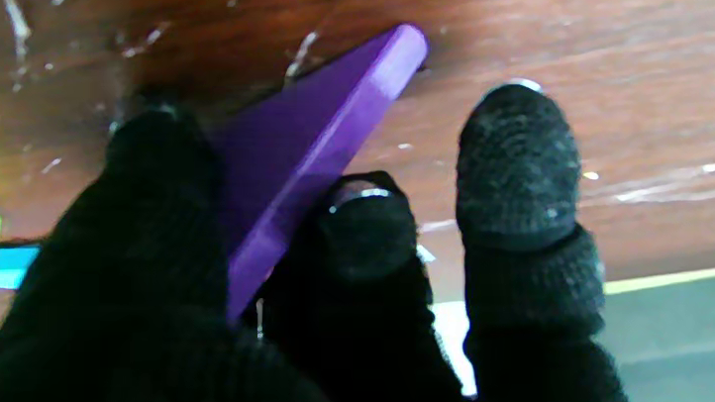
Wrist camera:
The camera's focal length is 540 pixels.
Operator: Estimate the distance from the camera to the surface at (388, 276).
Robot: About 12.0 centimeters.
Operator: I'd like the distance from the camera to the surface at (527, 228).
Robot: About 10.7 centimeters.
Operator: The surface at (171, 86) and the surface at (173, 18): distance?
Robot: About 2.0 centimeters.
